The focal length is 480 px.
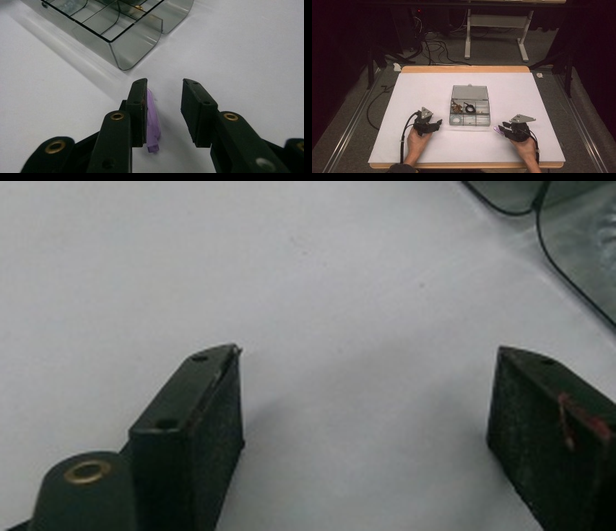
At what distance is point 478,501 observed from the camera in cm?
9.9

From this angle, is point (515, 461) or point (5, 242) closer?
point (515, 461)

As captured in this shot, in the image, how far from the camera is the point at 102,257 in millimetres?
137

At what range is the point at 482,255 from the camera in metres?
0.133

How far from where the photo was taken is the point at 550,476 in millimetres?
74

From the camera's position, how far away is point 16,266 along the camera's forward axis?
0.446 feet

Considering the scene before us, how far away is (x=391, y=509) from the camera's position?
98 millimetres

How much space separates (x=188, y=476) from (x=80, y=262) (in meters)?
0.095

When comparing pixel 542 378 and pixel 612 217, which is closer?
pixel 542 378

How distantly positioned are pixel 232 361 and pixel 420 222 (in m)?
0.080

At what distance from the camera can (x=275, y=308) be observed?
0.413ft

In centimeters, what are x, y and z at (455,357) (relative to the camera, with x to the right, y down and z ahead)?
(3.6, 0.0, 11.7)

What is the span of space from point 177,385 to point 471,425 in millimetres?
66

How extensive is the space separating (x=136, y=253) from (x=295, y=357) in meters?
0.057

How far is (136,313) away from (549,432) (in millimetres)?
101

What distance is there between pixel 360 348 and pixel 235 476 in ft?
0.141

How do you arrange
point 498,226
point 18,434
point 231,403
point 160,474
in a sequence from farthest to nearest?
point 498,226
point 18,434
point 231,403
point 160,474

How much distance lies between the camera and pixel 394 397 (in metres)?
0.112

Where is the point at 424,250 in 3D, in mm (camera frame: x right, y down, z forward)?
(33, -30, 135)

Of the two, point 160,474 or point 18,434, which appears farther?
point 18,434

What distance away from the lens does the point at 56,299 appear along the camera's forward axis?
0.130 m

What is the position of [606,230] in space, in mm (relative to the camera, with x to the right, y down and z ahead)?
(70, -29, 109)

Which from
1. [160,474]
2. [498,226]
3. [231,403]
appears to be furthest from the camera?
[498,226]
